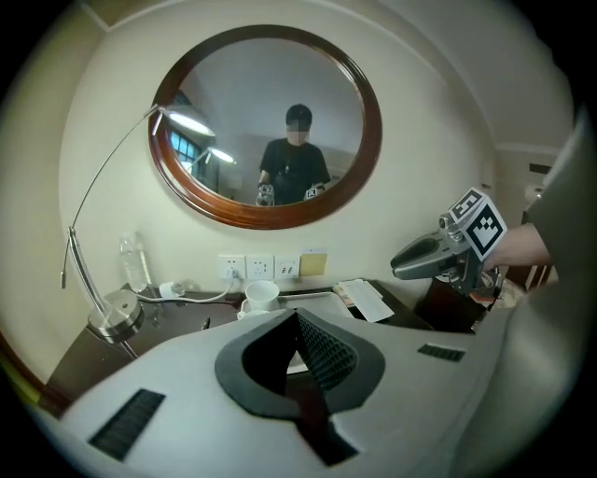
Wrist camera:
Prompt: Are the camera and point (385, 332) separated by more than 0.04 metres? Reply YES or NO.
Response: YES

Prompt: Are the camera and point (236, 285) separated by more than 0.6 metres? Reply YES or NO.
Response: NO

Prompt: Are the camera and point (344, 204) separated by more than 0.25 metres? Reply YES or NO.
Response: YES

